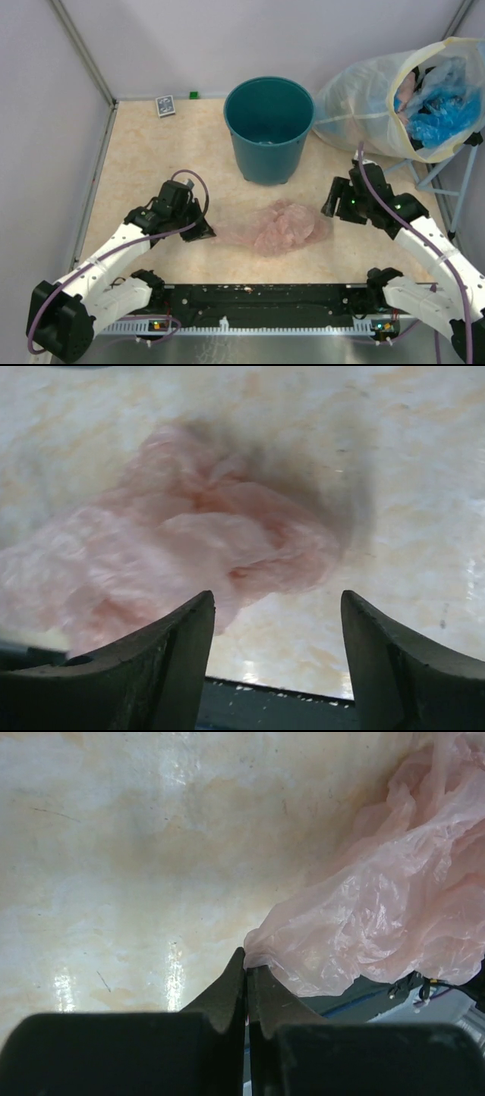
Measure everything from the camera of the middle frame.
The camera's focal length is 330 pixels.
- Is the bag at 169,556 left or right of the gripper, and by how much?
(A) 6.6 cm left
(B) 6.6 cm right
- A
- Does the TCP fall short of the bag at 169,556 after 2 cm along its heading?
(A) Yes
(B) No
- A
